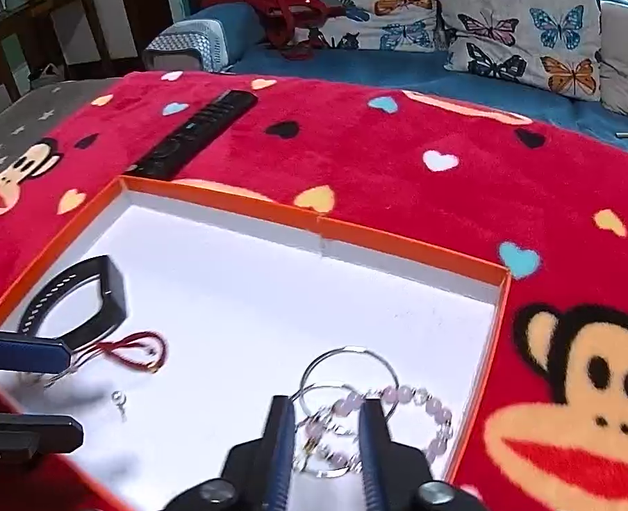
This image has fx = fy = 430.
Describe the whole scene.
A shallow open box holding a few pieces of jewelry and a black wristband sits on a patterned, fuzzy blanket, with gripper fingers reaching in from the bottom. A remote control lies just beyond the box, and a sofa with butterfly-print cushions is in the background.
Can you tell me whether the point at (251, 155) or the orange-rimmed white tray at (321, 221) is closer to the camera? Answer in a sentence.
Between the orange-rimmed white tray at (321, 221) and the point at (251, 155), the nearer to the camera turns out to be the orange-rimmed white tray at (321, 221).
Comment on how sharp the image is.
The image is somewhat soft, with fine details such as the small jewelry not very crisp.
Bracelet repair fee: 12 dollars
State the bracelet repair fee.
12 dollars
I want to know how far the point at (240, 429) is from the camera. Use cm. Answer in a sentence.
The range from the camera to the point at (240, 429) is 19.5 centimetres.
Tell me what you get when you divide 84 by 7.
Dividing 84 by 7 gives twelve.
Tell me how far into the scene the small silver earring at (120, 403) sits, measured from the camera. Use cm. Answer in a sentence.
The distance from the camera to the small silver earring at (120, 403) is 21.0 centimetres.
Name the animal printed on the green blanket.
A monkey, but the blanket is red.
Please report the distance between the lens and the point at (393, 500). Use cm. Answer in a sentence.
The camera is separated from the point at (393, 500) by 7.4 centimetres.
